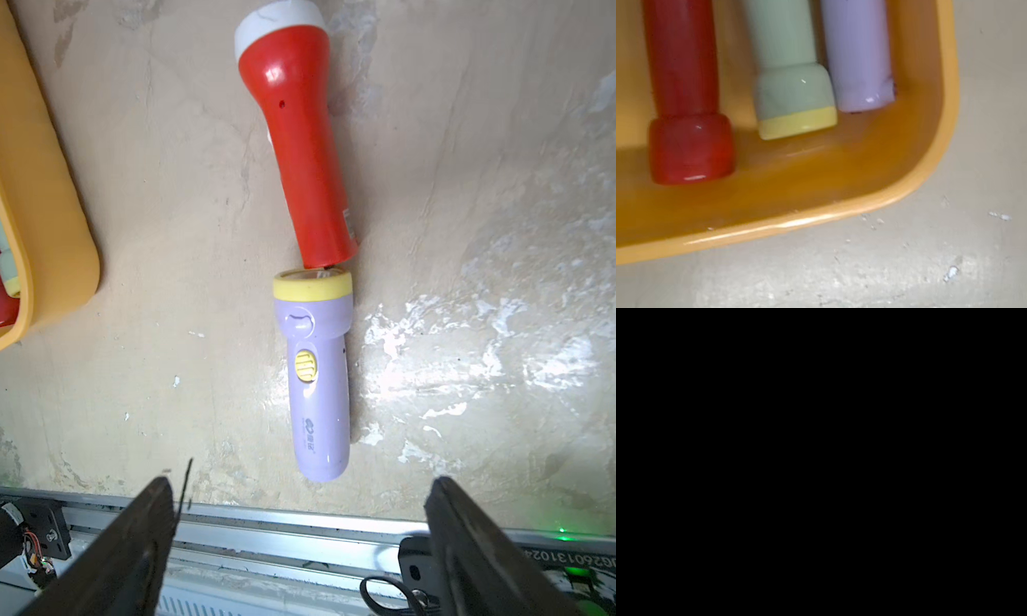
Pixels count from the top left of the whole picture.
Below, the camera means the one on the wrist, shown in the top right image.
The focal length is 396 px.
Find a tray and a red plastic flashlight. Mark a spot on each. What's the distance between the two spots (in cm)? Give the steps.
Tray: pixel (945, 58), depth ≈ 18.8 cm
Red plastic flashlight: pixel (683, 58), depth ≈ 20.4 cm
Gap across the image ≈ 13.1 cm
Depth gap = 20.4 − 18.8 = 1.6 cm
Total distance = √(gap across the image² + depth gap²) = √(13.1² + 1.6²) = 13.2 cm
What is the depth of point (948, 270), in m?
0.268
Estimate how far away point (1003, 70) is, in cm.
26.1
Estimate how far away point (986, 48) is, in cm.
25.8
